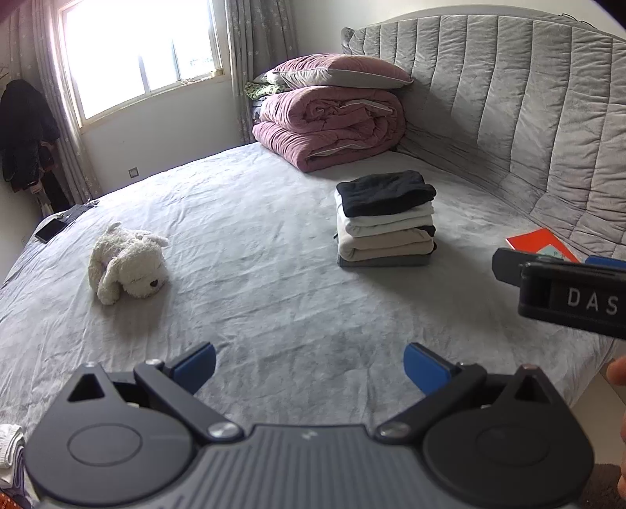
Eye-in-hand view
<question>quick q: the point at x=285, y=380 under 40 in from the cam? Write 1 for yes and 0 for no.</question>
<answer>1</answer>
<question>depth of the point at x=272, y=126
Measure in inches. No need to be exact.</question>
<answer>about 48 in</answer>
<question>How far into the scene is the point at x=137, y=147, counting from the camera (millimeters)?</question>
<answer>about 2065 mm</answer>
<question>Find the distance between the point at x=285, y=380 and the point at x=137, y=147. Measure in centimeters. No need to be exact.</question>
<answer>about 255 cm</answer>
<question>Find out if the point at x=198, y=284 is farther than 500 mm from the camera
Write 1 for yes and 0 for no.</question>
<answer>1</answer>
